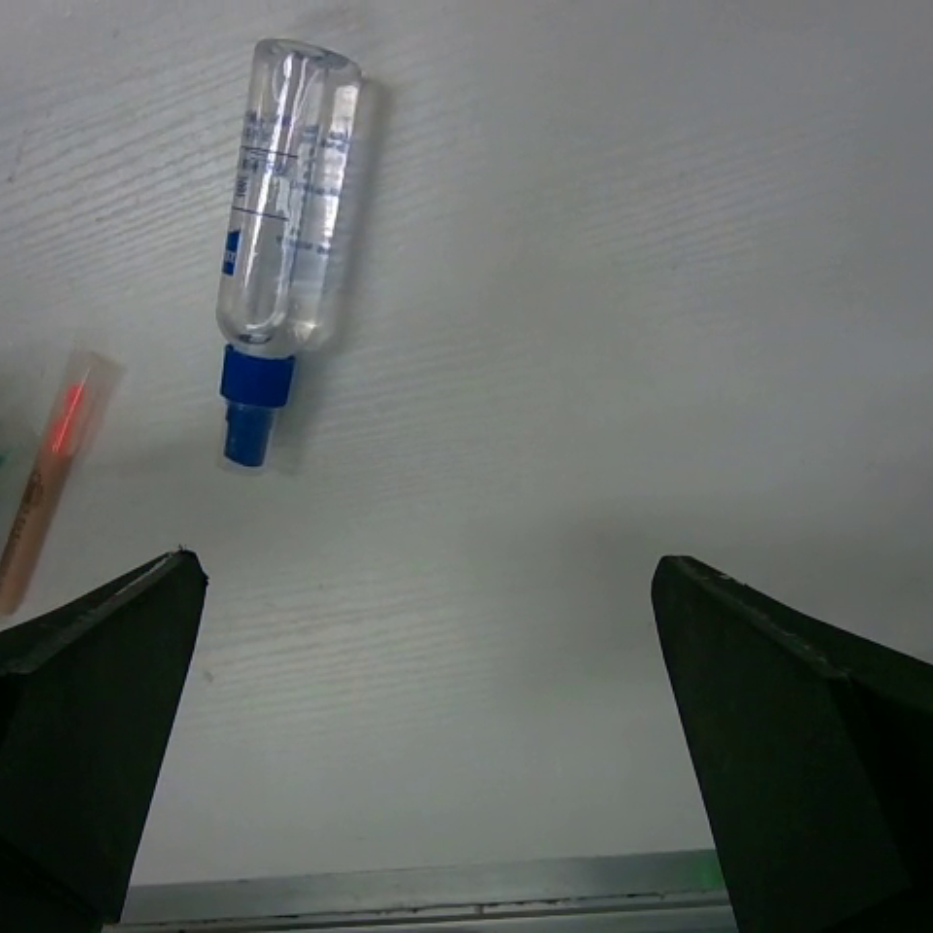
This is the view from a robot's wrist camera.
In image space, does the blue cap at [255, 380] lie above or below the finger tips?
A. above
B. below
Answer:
A. above
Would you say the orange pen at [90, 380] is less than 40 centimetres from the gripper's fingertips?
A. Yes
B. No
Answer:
A. Yes
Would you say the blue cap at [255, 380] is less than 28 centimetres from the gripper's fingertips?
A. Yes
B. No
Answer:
A. Yes
